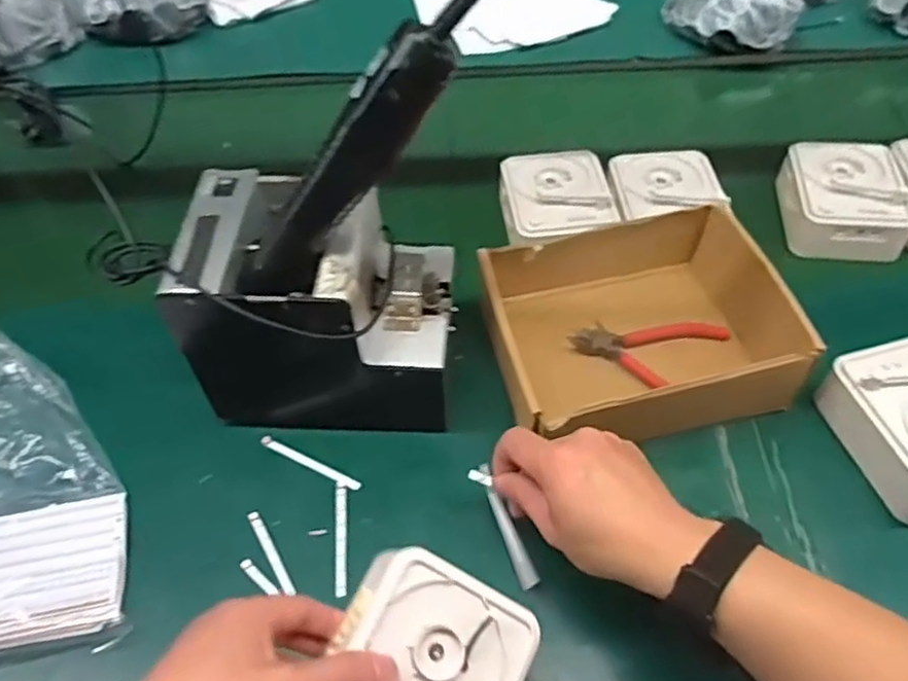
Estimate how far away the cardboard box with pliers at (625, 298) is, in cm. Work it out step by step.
Edge pixels: (499, 370), (804, 311)
True span parallel to the image plane ≈ 24.9 cm
Span in the image = √((804 - 499)² + (370 - 311)²) = 311 px
Focal length ≈ 690 px
Depth = focal length × true span / span in the image = 690 × 24.9 / 311 = 55.2 cm
